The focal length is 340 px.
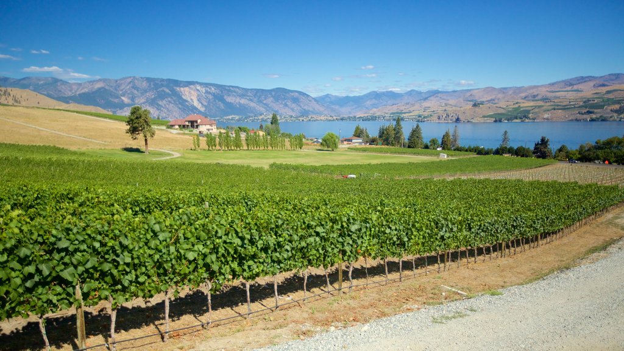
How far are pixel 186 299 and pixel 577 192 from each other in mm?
42192

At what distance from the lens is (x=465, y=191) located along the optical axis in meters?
37.8

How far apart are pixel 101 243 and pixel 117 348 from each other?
3.08 m

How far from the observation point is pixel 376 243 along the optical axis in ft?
54.0

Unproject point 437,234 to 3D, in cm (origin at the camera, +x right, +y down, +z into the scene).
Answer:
(716, 334, 1923)

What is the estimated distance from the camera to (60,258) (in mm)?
9367

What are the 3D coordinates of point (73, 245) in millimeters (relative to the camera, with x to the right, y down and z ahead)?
(-6678, 1970, 9469)

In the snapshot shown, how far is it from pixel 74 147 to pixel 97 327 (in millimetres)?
82097

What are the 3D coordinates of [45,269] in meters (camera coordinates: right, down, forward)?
(-6.87, 2.43, 8.72)

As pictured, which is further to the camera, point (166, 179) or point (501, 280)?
point (166, 179)

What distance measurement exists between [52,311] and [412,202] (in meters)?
22.3

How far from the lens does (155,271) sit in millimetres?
10555

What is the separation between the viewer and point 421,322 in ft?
37.3

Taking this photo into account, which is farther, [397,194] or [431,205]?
[397,194]

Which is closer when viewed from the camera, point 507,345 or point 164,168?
point 507,345

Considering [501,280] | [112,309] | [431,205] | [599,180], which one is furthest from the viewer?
[599,180]

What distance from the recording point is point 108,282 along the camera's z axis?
9.79m

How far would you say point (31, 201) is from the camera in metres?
20.5

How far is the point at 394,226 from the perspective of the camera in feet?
55.4

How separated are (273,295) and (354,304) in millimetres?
3630

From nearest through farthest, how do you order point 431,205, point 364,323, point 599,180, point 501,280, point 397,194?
point 364,323, point 501,280, point 431,205, point 397,194, point 599,180

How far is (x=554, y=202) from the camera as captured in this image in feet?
105

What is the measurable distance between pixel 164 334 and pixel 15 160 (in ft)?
154
